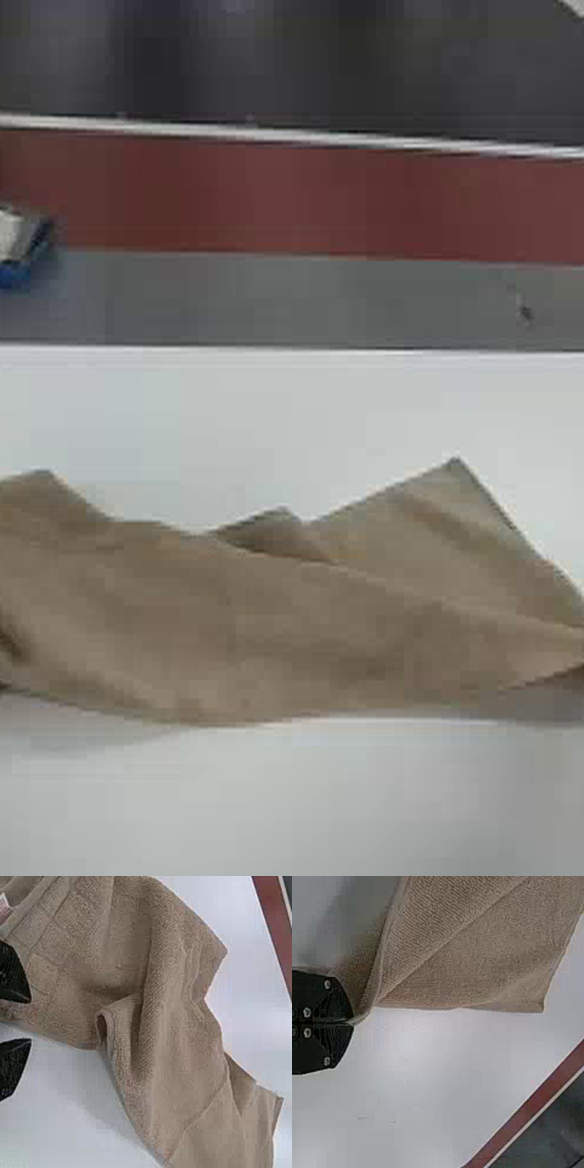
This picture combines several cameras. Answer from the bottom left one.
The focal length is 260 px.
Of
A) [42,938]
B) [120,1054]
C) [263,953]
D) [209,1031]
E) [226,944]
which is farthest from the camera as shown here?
[263,953]

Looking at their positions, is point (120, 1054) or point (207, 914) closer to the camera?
point (120, 1054)

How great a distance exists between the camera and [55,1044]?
22.8cm

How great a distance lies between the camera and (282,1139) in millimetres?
613

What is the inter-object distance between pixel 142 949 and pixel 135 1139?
20.9 cm

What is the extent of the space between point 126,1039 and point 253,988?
1.063 feet

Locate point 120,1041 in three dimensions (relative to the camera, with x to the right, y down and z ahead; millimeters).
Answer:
(-24, 18, 248)

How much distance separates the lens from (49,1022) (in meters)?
0.221

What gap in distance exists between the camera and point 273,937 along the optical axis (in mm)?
2579

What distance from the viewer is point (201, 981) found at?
1.119 feet

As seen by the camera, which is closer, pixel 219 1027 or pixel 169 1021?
pixel 169 1021

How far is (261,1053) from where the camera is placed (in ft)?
1.707

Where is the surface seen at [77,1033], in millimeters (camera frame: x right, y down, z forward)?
(-64, 11, 239)

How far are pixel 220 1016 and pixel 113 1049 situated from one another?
0.226 meters

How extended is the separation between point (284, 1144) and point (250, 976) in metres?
0.403

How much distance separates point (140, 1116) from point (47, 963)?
183mm

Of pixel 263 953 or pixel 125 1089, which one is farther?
pixel 263 953

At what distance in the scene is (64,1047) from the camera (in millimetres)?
234

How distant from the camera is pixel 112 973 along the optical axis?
0.847 feet

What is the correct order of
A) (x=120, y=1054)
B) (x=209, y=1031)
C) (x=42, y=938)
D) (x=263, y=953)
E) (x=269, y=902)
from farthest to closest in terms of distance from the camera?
(x=269, y=902) > (x=263, y=953) > (x=209, y=1031) > (x=120, y=1054) > (x=42, y=938)

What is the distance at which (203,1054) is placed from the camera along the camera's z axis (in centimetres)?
35.1

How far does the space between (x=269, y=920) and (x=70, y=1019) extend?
8.968 ft

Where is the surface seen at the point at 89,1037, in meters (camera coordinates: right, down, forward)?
(-0.054, 0.015, 0.248)
